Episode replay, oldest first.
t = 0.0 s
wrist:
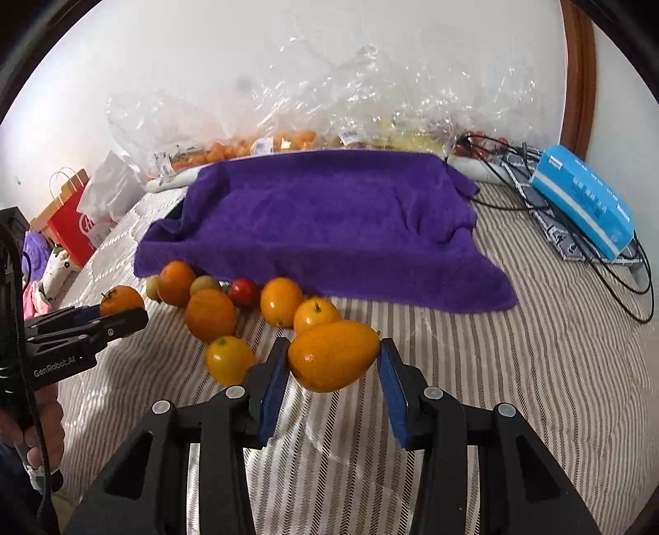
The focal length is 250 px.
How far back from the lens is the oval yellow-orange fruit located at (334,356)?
10.0 cm

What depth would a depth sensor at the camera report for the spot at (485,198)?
27.3 cm

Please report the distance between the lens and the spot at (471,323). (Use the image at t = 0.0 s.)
16.7 cm

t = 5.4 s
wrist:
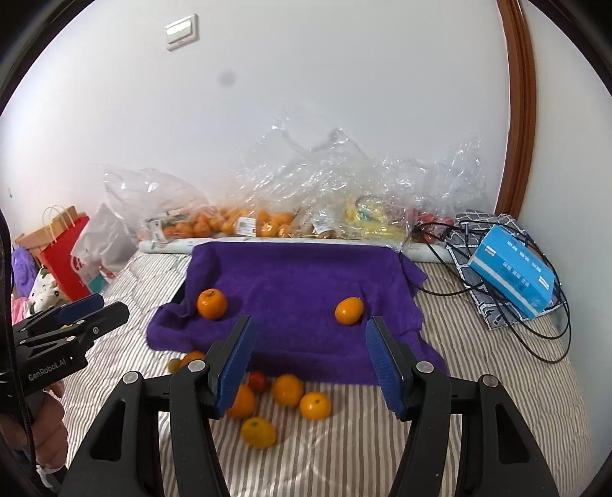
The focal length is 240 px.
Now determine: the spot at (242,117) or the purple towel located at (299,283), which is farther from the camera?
the spot at (242,117)

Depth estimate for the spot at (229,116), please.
44.1 cm

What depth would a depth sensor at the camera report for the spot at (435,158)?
44.9 cm

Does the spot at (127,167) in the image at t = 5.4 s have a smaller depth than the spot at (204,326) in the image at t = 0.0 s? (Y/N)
N

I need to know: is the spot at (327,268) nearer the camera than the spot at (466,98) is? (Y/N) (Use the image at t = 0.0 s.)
Y

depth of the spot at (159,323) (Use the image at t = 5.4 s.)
26.5 cm

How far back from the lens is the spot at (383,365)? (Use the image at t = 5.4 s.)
8.2 cm

